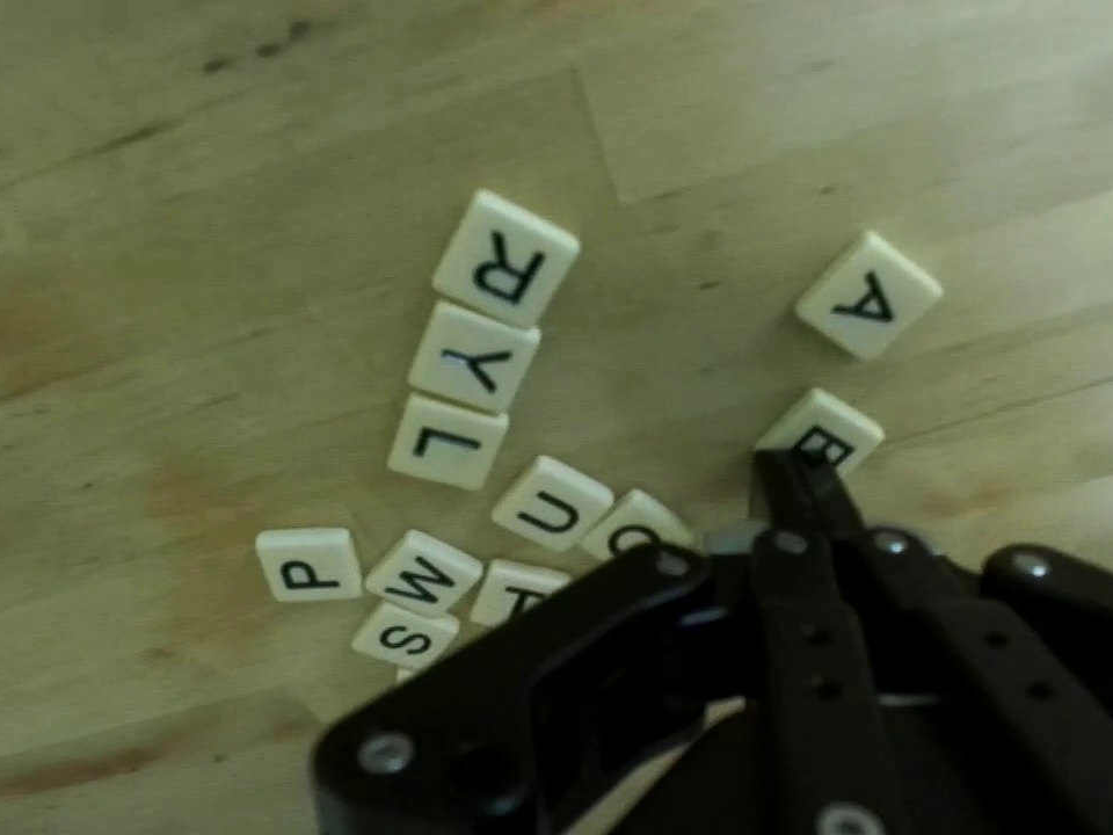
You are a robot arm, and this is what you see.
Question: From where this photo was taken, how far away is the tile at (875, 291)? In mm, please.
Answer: 149 mm.

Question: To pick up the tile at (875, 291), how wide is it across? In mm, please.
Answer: 19 mm.

